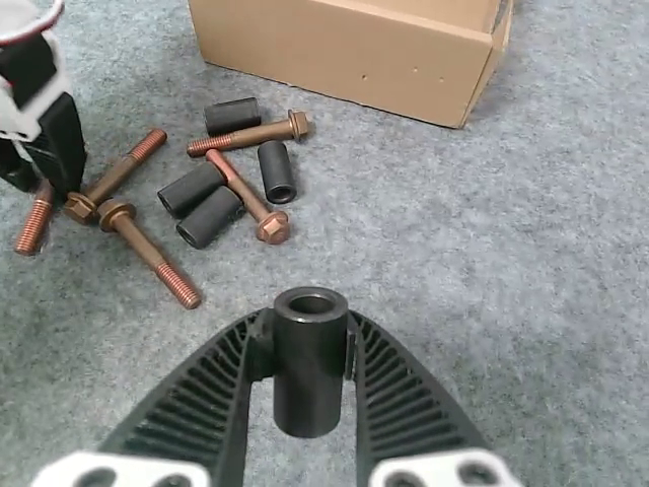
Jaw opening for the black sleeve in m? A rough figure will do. 0.02 m
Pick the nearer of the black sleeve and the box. the black sleeve
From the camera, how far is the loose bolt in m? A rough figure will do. 0.24 m
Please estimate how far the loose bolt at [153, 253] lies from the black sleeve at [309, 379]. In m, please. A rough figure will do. 0.15 m
